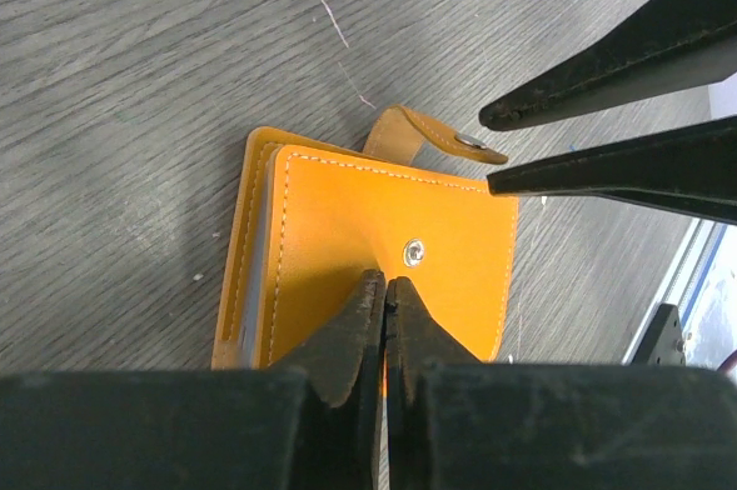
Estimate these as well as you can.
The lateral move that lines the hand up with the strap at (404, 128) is 7 mm to the right.
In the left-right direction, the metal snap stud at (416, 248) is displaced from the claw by 10 mm to the right.
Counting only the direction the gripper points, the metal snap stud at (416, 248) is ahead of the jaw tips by 15 mm.
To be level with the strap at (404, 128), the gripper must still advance 50 mm.
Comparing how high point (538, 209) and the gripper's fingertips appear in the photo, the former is higher.
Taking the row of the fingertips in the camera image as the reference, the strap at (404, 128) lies above it.
